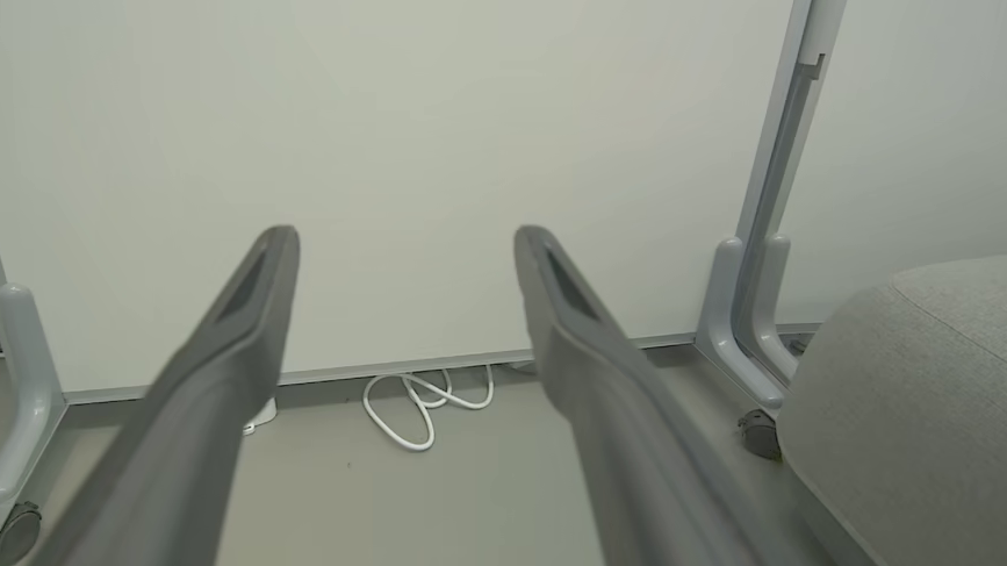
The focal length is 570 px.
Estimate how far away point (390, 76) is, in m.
0.651
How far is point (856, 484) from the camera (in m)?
0.512
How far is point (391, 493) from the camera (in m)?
0.700
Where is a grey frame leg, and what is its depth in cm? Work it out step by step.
Position in the image: (23, 338)
Edge pixels: (4, 524), (38, 313)
Span in the image = sqrt((38 - 4)^2 + (524 - 313)^2) = 214 px
Physical span ≈ 23.6 cm
Depth = focal length * physical span / span in the image = 570 * 23.6 / 214 = 62.9 cm
